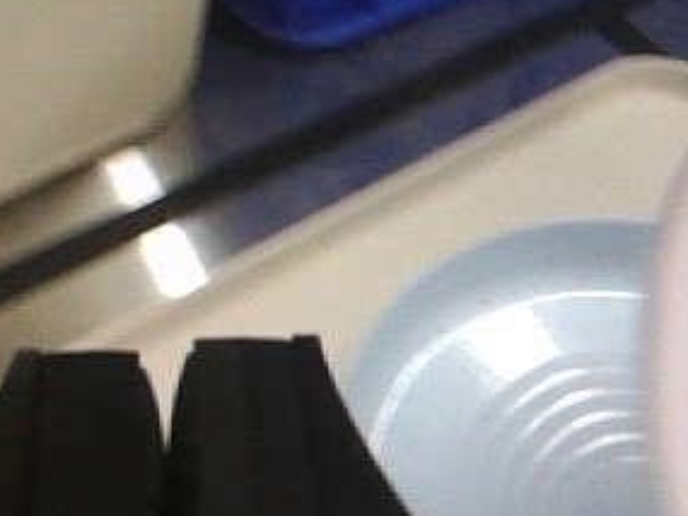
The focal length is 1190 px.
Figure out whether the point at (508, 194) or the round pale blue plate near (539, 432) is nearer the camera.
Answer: The round pale blue plate near (539, 432).
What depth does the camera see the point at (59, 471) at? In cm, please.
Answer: ~9.4 centimetres.
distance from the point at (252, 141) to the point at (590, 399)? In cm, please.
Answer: ~14.2 centimetres.
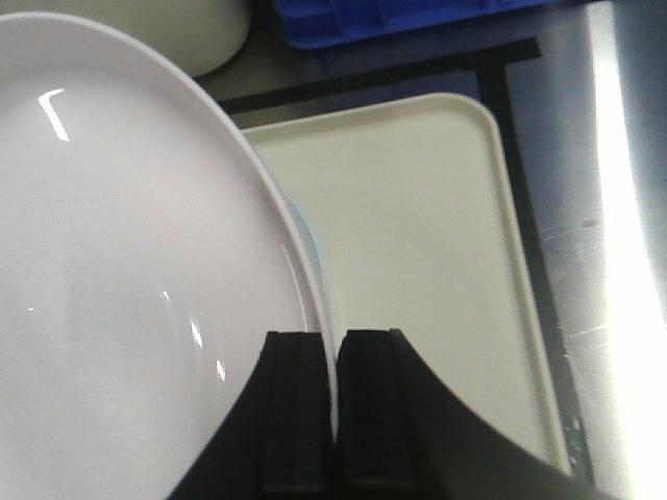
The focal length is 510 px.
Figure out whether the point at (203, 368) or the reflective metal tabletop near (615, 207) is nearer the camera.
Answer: The point at (203, 368).
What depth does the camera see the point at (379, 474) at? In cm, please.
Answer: ~7.3 centimetres.
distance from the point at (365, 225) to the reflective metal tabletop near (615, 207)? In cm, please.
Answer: ~12.2 centimetres.
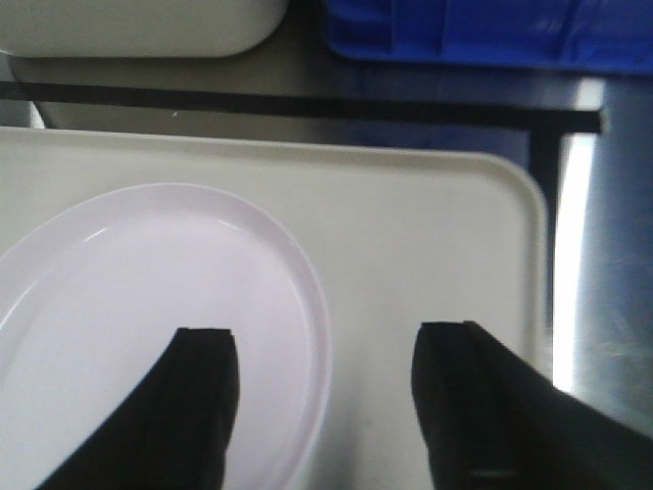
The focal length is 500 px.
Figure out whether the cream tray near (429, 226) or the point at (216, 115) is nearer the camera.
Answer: The cream tray near (429, 226).
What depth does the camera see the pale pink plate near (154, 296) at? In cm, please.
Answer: ~25.6 centimetres.
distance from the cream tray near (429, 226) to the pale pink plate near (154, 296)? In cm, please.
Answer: ~14.3 centimetres.
